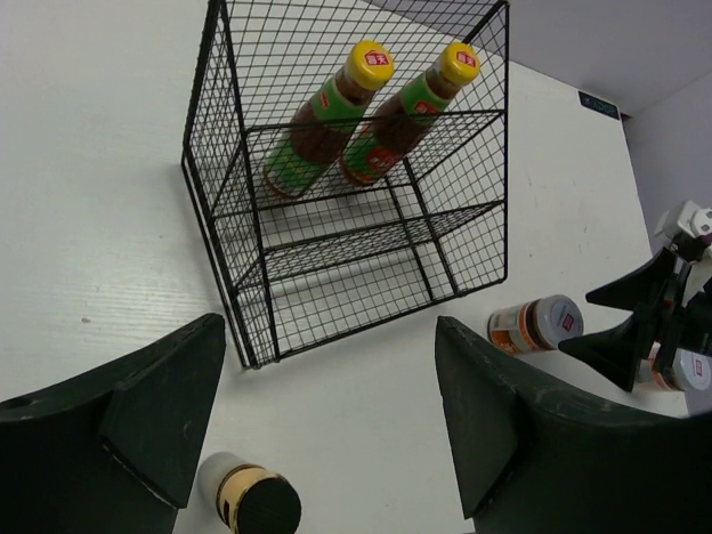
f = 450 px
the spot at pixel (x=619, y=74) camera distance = 81 centimetres.
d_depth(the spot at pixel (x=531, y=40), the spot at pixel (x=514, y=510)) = 65 centimetres.
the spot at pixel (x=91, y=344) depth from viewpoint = 38 centimetres.
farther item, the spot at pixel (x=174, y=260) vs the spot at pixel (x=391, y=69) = The spot at pixel (x=174, y=260).
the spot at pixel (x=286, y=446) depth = 43 centimetres.
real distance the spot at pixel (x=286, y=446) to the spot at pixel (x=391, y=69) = 34 centimetres.
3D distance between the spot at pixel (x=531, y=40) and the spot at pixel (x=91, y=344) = 76 centimetres.
